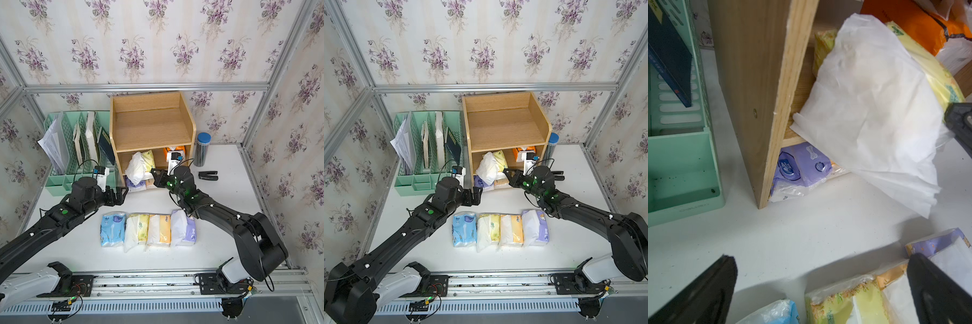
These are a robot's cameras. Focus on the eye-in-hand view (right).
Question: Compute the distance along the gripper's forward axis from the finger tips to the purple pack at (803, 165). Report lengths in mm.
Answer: 166 mm

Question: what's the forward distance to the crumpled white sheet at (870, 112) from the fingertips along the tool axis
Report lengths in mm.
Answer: 63 mm

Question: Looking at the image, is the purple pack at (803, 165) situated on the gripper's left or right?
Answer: Left

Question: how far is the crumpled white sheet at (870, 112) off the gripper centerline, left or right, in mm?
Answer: Right by 32 mm

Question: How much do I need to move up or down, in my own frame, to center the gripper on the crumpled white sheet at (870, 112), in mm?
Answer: Up by 59 mm

